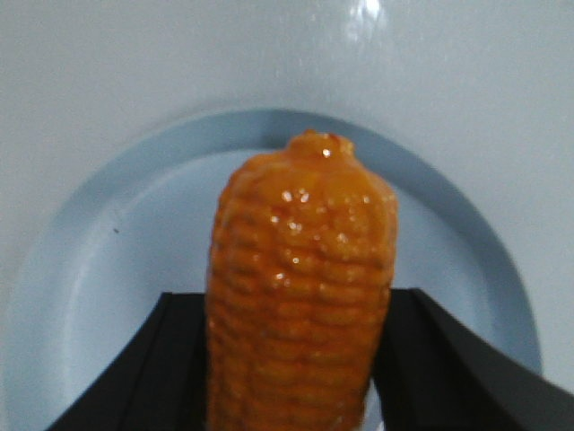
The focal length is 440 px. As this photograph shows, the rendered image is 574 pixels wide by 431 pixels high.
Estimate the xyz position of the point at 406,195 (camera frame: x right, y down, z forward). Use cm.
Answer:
(4.7, -0.4, 17.0)

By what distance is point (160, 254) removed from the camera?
0.575ft

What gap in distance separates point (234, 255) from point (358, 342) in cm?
3.1

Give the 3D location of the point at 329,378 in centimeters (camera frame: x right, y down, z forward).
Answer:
(0.9, 3.5, 8.9)

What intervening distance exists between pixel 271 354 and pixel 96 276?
4.57 inches

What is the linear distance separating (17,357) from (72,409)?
123 millimetres

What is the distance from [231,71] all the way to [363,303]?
4.86 inches

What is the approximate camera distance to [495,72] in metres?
0.171

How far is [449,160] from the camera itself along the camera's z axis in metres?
0.171

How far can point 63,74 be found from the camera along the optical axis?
7.33 inches

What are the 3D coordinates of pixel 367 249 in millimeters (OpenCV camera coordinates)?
(16, 9, 87)

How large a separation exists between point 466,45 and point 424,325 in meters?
0.124

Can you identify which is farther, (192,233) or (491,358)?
(192,233)

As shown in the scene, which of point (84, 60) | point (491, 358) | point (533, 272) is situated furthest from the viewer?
point (84, 60)

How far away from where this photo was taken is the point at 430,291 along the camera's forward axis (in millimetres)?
167

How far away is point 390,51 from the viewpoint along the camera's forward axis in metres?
0.175

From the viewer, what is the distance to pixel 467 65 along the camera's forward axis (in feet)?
0.566

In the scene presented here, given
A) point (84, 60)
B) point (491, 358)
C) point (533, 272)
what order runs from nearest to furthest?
point (491, 358)
point (533, 272)
point (84, 60)

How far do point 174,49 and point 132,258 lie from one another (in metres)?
0.087

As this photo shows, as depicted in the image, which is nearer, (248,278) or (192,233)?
(248,278)

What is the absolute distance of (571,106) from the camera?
16.8cm

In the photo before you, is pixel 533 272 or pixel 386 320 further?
pixel 533 272

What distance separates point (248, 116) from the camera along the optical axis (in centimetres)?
16.5
